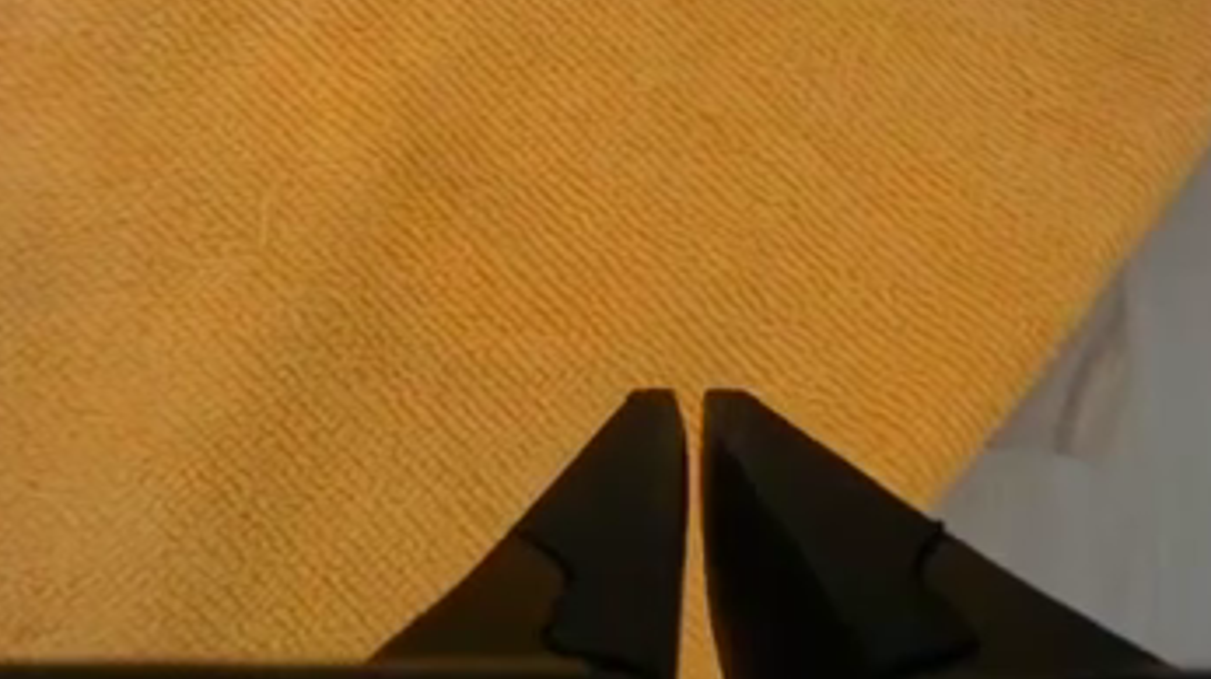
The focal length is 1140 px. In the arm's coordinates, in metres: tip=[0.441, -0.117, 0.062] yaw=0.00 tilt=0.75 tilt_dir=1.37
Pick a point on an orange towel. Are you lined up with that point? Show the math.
Orange towel: pixel (439, 22)
Where the gripper would land, going straight down: (604, 537)
Gap right in the image ≈ -0.027 m
Gap up in the image ≈ 0.078 m
Image right, in the arm's axes = (cos(yaw), sin(yaw)) = (cos(0.00), sin(0.00)) = (1.000, 0.000)
Image up, in the arm's axes = (-sin(yaw), cos(yaw)) = (0.000, 1.000)
Move = gap right × image right + gap up × image up = -0.027 × (1.000, 0.000) + 0.078 × (0.000, 1.000) = (-0.027, 0.078) m
Target = tip + move = (0.441, -0.117) + (-0.027, 0.078) = (0.414, -0.039) m
Distance to move = √((-0.027)² + 0.078²) = 0.083 m
Lined up (within 0.02 m)? 0.083 ≥ 0.02, so no
